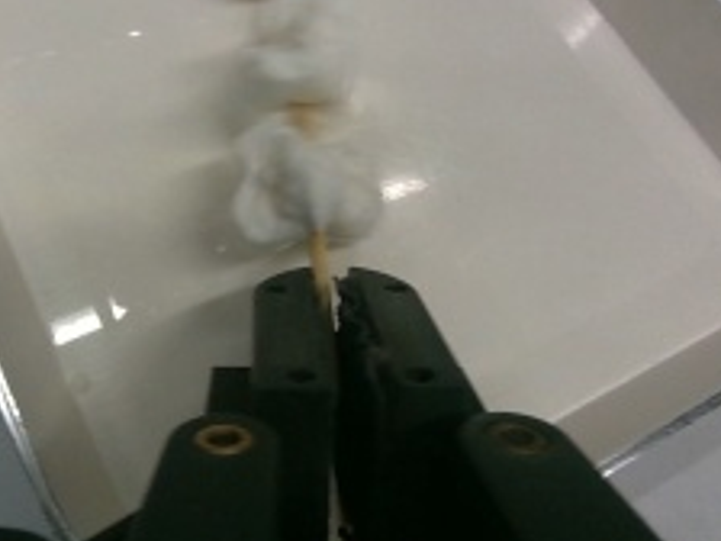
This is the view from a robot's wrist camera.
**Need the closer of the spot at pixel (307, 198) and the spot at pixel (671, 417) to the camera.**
spot at pixel (307, 198)

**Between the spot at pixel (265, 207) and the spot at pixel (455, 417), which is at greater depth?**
spot at pixel (265, 207)

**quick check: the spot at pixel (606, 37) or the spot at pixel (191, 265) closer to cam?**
spot at pixel (191, 265)

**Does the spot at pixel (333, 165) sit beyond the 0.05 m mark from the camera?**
yep

